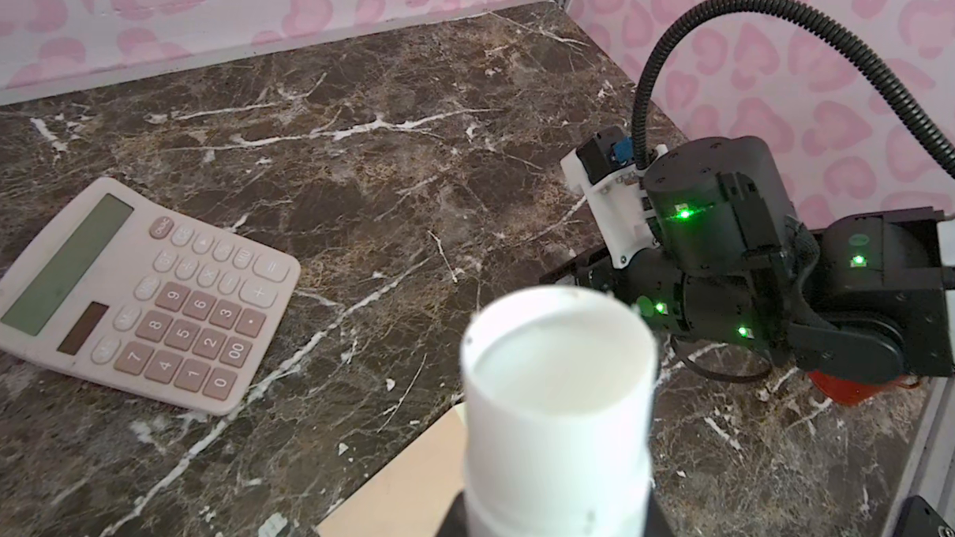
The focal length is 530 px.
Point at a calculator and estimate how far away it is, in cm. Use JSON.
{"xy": [136, 300], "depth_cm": 35.0}
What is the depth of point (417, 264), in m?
0.469
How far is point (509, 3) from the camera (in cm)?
77.8
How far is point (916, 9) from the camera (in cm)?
57.4
